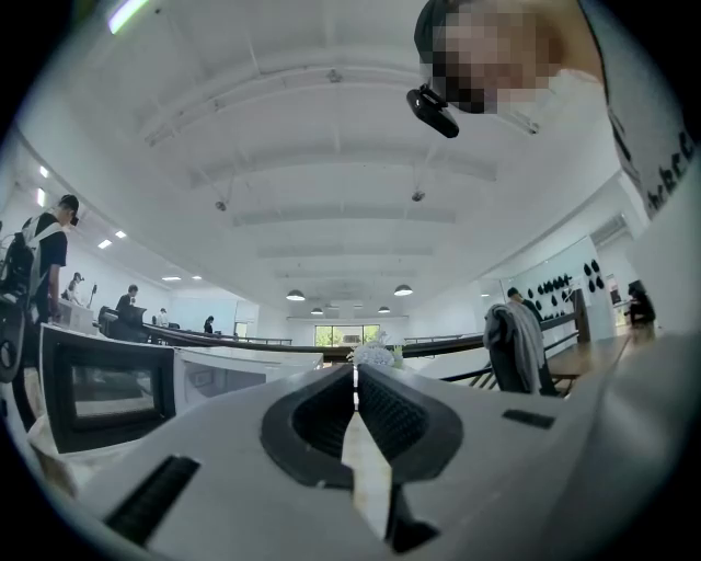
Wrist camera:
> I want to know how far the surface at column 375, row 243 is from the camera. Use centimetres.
428.6
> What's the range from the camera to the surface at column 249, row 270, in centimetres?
459.7
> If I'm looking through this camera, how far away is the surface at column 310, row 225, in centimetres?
363.3
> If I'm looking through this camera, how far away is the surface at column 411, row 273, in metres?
5.382
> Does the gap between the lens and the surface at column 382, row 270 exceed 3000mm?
Yes
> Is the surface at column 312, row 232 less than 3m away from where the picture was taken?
No
